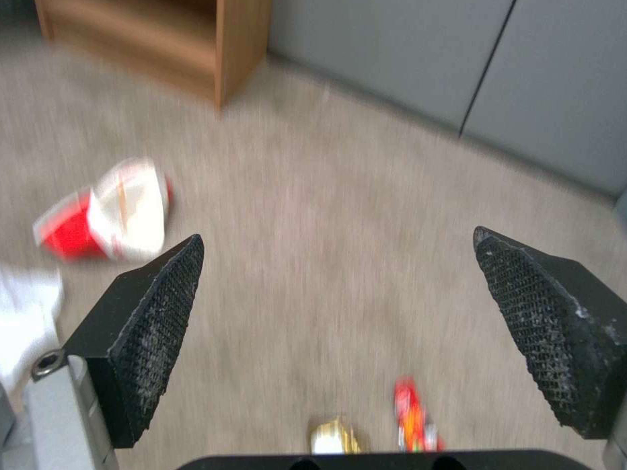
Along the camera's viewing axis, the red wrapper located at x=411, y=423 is 0.320 meters out.
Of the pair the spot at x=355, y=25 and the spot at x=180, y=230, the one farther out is the spot at x=355, y=25.
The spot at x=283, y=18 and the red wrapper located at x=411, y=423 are 0.776 meters apart.
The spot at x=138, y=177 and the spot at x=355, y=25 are 0.589 meters apart.
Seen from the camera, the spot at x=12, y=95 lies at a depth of 0.498 meters.
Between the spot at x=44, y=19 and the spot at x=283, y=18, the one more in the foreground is the spot at x=44, y=19.
